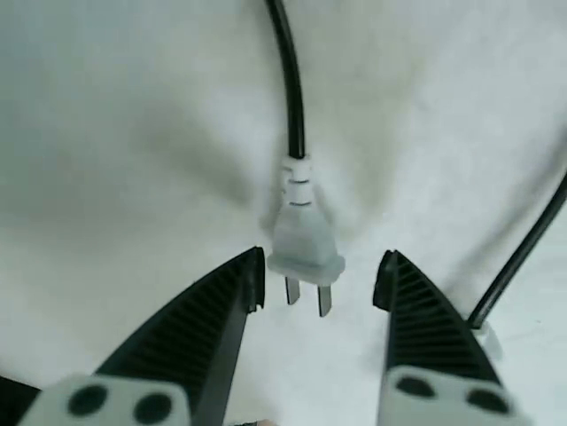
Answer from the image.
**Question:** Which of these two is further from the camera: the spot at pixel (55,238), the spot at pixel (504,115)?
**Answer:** The spot at pixel (55,238)

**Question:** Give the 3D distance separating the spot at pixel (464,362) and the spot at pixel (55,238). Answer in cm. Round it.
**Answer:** Approx. 13cm

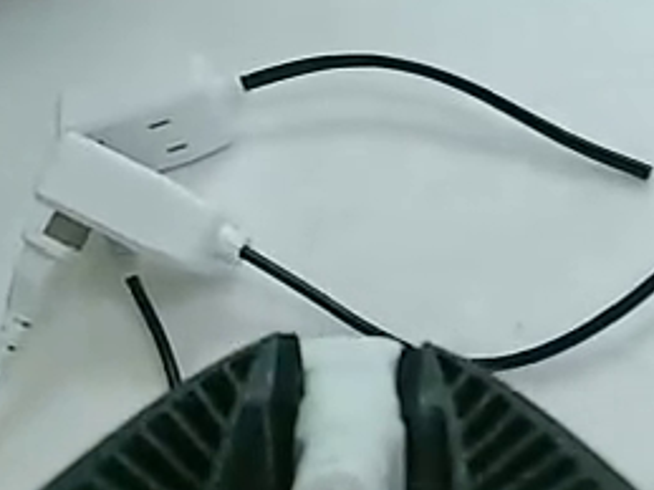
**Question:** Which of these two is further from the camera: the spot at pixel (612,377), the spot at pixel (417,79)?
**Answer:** The spot at pixel (417,79)

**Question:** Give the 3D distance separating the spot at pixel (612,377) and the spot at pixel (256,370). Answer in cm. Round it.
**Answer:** Approx. 16cm

